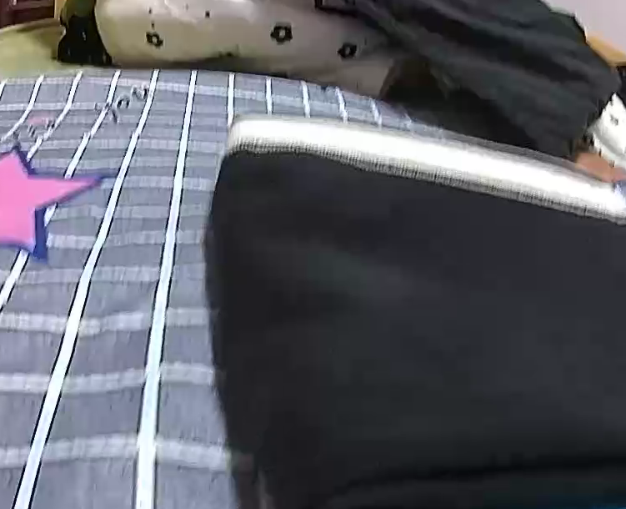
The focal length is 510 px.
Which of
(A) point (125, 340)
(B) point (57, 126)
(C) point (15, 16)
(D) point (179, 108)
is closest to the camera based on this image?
(A) point (125, 340)

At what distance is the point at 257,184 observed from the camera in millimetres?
287

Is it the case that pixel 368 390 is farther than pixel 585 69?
No

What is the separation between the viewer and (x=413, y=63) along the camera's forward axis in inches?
26.58

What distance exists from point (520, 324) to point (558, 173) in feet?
0.64

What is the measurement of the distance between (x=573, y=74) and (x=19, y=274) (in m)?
0.68

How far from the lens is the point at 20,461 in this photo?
147mm

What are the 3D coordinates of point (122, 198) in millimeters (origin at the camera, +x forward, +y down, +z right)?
(329, -43, -125)

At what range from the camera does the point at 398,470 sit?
0.440 feet

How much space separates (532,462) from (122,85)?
0.52 metres

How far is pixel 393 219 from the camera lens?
0.27 m

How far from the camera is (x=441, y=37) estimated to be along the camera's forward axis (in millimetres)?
583

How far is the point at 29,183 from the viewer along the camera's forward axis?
33.2 cm

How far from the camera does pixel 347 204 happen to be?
277 mm

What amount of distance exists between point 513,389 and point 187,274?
0.17 m

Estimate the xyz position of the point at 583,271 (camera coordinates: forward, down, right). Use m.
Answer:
(0.278, 0.001, 0.160)

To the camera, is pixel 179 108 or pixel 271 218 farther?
pixel 179 108
